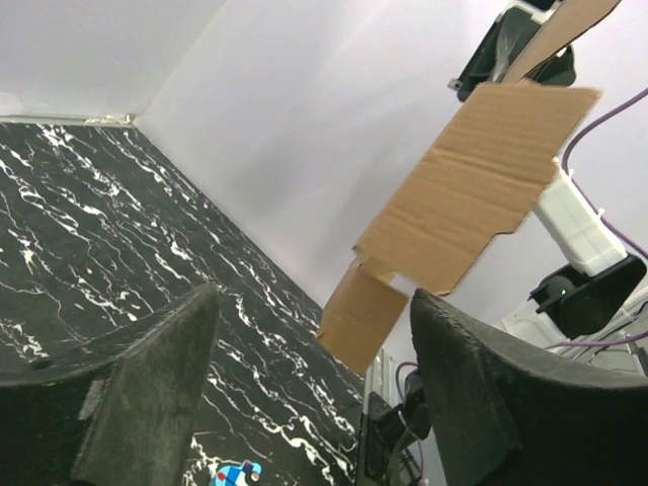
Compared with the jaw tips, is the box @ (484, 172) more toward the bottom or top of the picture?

The box @ (484, 172) is closer to the top edge than the jaw tips.

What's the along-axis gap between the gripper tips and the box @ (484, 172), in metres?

Estimated 0.055 m.

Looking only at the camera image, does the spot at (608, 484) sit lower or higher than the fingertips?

In the camera image, the spot at (608, 484) appears lower than the fingertips.

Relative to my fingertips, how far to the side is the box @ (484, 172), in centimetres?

About 7.5 cm to the right, I think.

